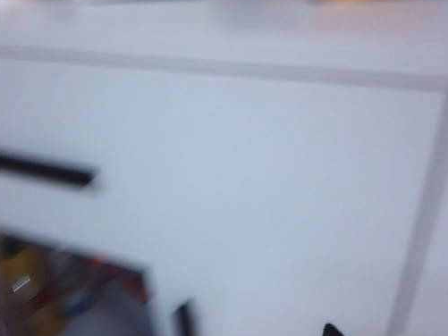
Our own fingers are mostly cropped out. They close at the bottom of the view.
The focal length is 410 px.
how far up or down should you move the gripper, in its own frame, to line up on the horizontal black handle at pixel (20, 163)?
0.082 m down.

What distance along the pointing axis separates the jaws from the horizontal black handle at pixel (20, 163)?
0.214 m.

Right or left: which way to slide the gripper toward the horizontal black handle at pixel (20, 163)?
Left.

